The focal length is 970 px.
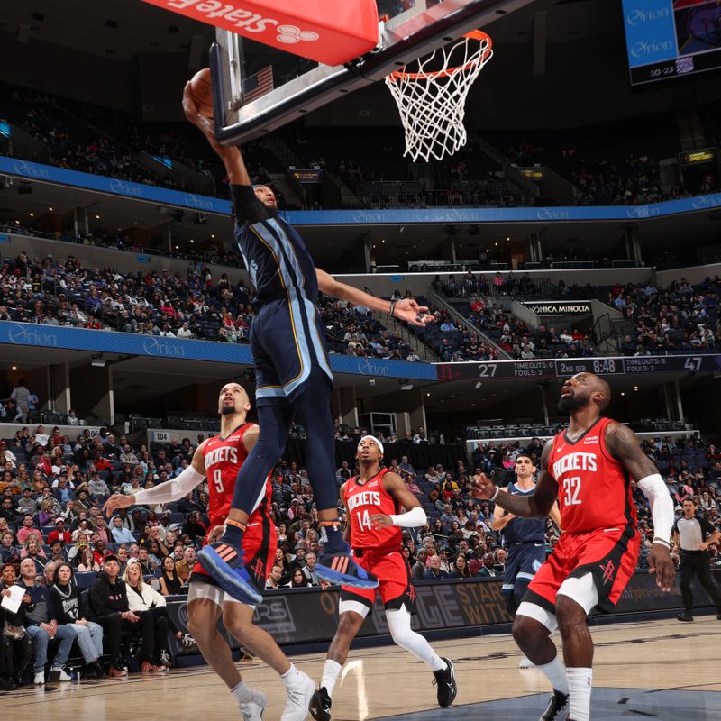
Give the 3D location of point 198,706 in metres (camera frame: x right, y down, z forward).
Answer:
(-1.30, 2.77, 7.73)

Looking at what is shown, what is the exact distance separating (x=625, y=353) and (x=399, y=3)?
34.0m

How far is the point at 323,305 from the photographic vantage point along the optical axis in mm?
35938

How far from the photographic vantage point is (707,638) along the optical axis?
470 inches

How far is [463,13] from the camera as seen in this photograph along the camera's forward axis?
15.4 feet

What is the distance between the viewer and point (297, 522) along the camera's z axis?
65.1 ft

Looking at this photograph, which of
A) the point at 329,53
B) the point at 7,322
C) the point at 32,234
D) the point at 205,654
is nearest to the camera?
the point at 329,53

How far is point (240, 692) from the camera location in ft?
19.6

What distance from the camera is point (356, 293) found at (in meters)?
5.37

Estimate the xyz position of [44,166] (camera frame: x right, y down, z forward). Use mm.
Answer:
(-10588, -6510, 32375)

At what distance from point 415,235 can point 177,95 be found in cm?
1223

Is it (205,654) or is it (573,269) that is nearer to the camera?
(205,654)

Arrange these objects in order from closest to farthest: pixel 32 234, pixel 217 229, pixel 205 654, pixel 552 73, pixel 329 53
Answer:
pixel 329 53 < pixel 205 654 < pixel 32 234 < pixel 217 229 < pixel 552 73

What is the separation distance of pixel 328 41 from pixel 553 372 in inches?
1275

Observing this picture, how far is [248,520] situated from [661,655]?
6.01m

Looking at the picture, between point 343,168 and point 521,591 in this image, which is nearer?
point 521,591

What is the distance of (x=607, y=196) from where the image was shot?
43.6 m

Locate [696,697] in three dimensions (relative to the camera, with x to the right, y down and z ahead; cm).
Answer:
(220, 220, 632)

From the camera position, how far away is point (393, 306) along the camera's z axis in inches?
212

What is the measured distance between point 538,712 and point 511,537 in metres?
4.72

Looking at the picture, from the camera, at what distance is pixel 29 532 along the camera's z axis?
51.9 ft

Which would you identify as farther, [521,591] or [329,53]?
[521,591]

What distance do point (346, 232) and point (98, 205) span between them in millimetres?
10652
